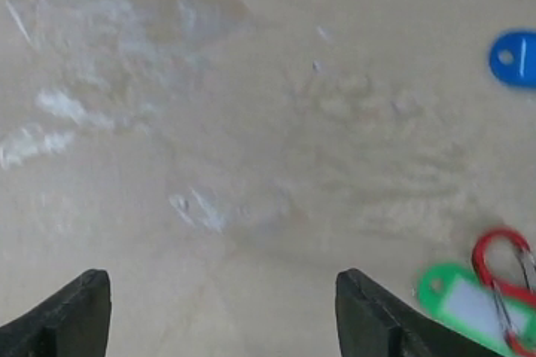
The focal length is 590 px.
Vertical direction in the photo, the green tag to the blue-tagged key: up.
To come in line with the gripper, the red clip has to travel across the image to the left.
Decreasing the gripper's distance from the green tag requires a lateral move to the right.
